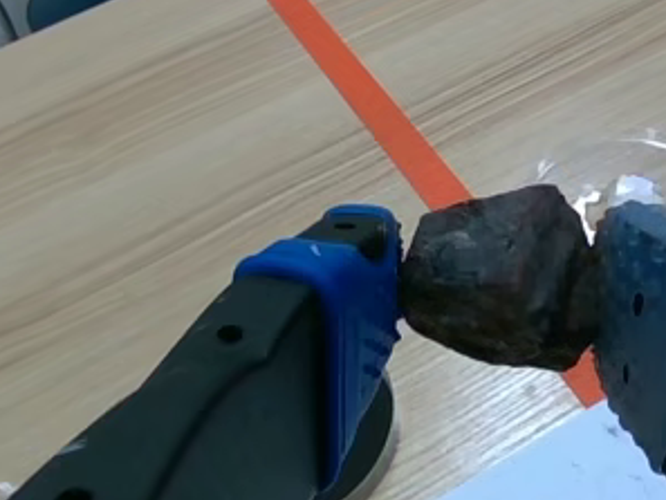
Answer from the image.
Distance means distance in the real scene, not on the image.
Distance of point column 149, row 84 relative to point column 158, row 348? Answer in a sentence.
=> Point column 158, row 348 and point column 149, row 84 sit about 176 millimetres from each other.
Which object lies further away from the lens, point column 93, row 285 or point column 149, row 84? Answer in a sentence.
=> Between point column 93, row 285 and point column 149, row 84, the greater distance from the camera belongs to point column 149, row 84.
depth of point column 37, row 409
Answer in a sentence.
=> In camera coordinates, point column 37, row 409 has a depth of 374 millimetres.
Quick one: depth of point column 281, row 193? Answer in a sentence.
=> The camera sees point column 281, row 193 at a depth of 422 millimetres.
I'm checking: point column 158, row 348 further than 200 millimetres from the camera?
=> Yep
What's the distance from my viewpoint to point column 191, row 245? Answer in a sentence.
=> Point column 191, row 245 lies at roughly 412 millimetres from the camera.
